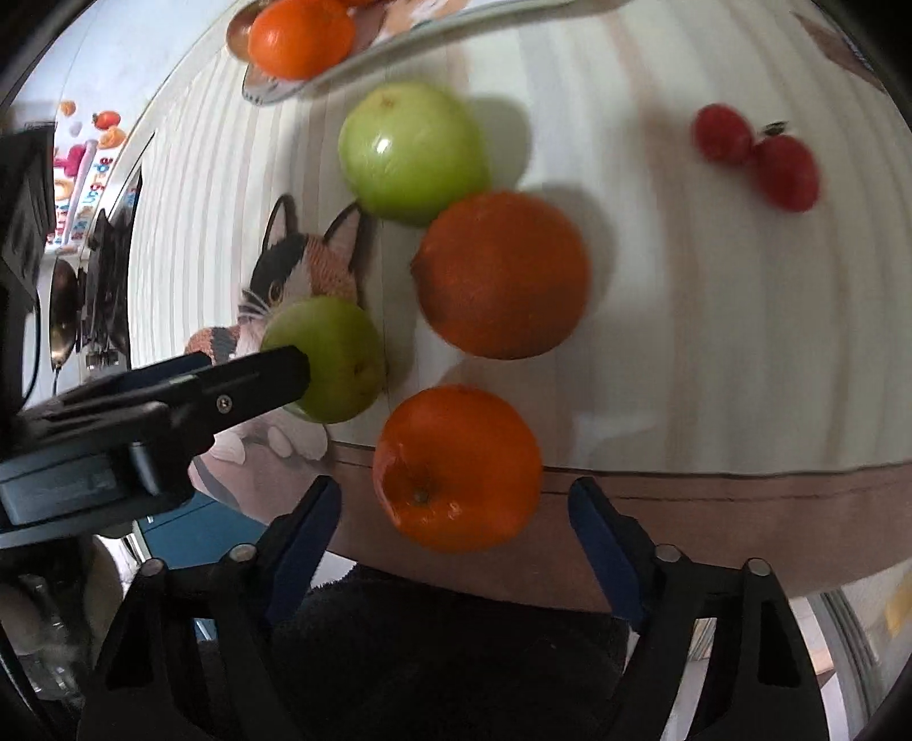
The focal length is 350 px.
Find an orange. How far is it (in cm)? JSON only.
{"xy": [457, 461], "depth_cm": 10.9}
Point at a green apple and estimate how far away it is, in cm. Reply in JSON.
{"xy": [410, 145], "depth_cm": 8.9}
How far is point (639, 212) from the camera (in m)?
0.108
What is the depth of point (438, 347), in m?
0.151
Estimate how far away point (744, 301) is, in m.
0.096
